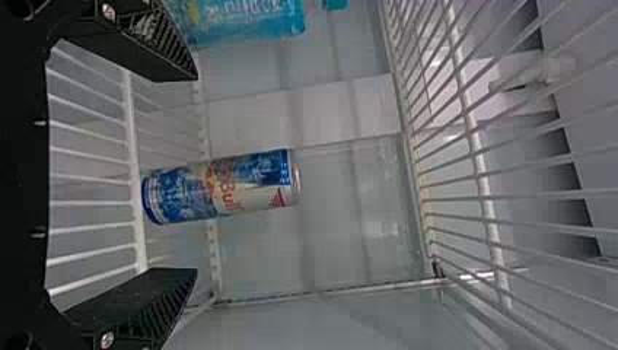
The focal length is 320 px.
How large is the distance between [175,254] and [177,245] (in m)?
0.012

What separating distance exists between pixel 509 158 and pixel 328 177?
9.59 inches

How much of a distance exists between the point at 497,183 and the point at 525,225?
0.863ft

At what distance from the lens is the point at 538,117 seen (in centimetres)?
41.3

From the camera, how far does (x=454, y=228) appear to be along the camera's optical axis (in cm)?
41.7

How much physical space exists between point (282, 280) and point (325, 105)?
0.244 m

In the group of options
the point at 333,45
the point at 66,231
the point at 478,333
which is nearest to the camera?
the point at 66,231

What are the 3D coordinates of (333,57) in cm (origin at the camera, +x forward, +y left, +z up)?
(45.8, -2.8, 16.8)

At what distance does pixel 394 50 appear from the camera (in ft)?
1.392

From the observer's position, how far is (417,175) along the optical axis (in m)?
0.398

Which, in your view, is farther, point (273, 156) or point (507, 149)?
point (507, 149)

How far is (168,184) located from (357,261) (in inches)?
10.33

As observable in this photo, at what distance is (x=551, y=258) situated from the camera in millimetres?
172

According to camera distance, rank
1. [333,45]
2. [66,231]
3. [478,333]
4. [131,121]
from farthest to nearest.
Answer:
1. [333,45]
2. [131,121]
3. [478,333]
4. [66,231]

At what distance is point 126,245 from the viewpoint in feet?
0.812

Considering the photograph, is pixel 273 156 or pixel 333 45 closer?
pixel 273 156

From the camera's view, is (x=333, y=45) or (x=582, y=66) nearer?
(x=582, y=66)

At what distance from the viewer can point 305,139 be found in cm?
43.2

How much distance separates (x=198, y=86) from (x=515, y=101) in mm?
427

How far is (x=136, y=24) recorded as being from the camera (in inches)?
5.01

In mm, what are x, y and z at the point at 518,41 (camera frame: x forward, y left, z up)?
(173, -113, 73)

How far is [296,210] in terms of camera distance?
0.436 metres

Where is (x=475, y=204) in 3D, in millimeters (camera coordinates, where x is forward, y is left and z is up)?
(422, -217, -42)
